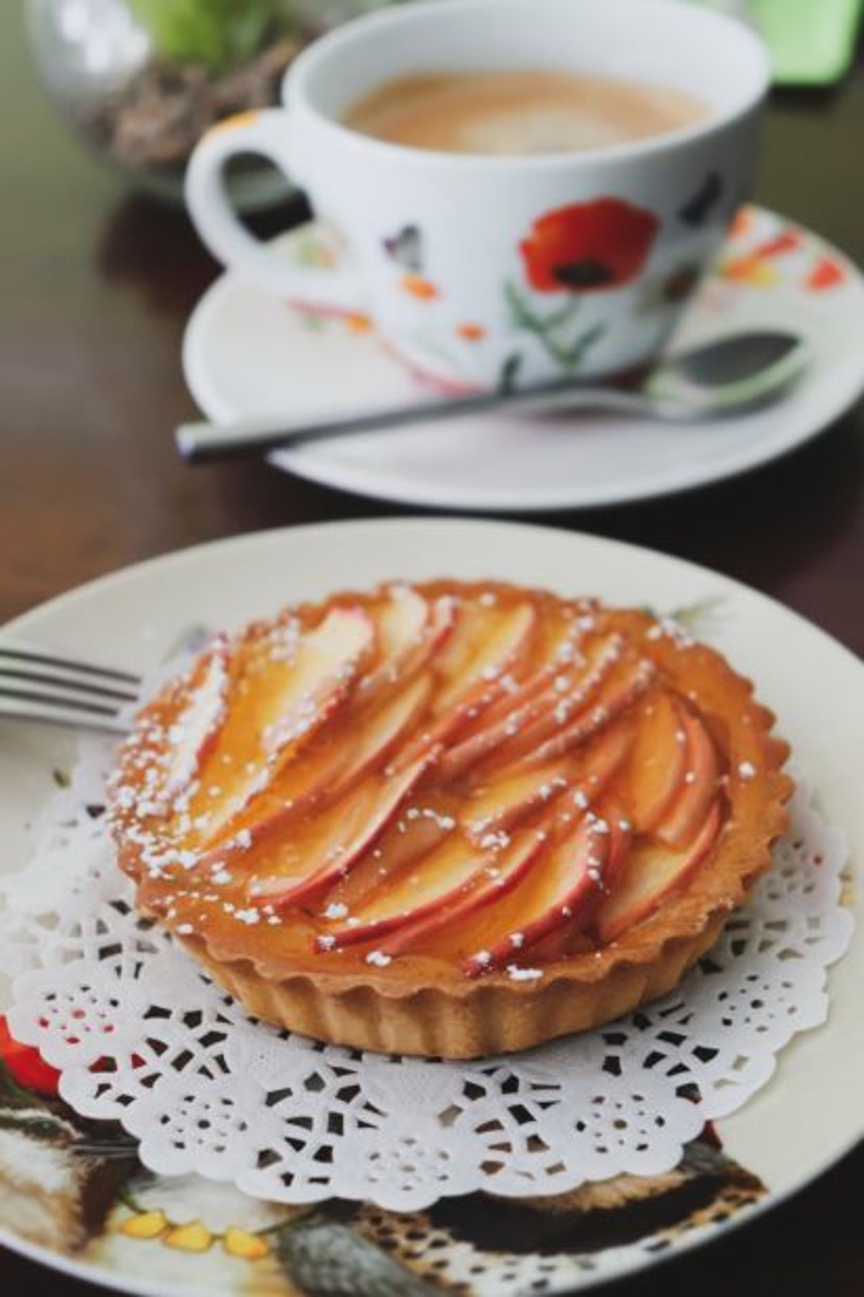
Could you tell me how long the metal spoon located at (653,394) is in the real world? Measure in millimeters. Reply in plain English.
Around 136mm, longest side.
I'm wondering how far the apple tart located at (448,812) is from the metal spoon located at (653,394). Measure in millimeters. Reply in plain English.
Somewhere around 174mm.
Compute the real length of the apple tart located at (448,812). Measure in millimeters. Reply in plain English.
I make the apple tart located at (448,812) about 111mm.
Work out how far the apple tart located at (448,812) is from the camera's viewpoint. Measure in millimeters. Reply in plain English.
About 438mm.
How much distance separates the camera from the metal spoon located at (653,394)? Measure in millimeters. Reply in plain English.
I'd estimate 584mm.
